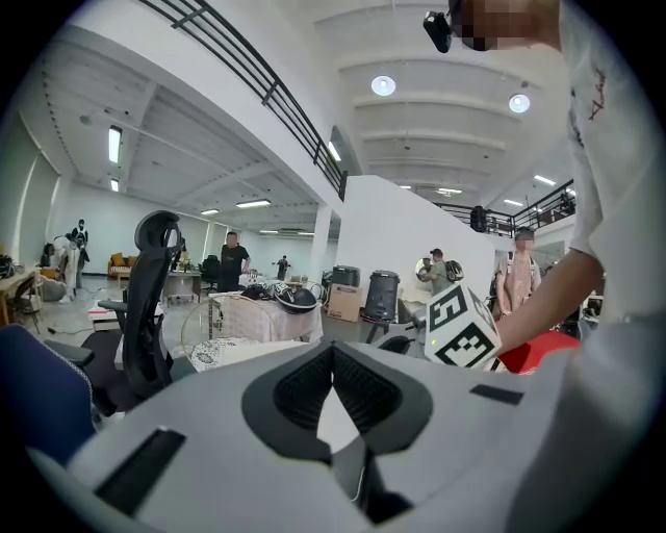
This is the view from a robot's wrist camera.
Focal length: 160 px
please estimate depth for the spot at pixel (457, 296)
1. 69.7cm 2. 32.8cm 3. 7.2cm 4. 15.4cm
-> 4
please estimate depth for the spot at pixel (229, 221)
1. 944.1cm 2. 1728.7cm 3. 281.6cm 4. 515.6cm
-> 4
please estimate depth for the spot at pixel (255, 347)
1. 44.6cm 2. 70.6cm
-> 1
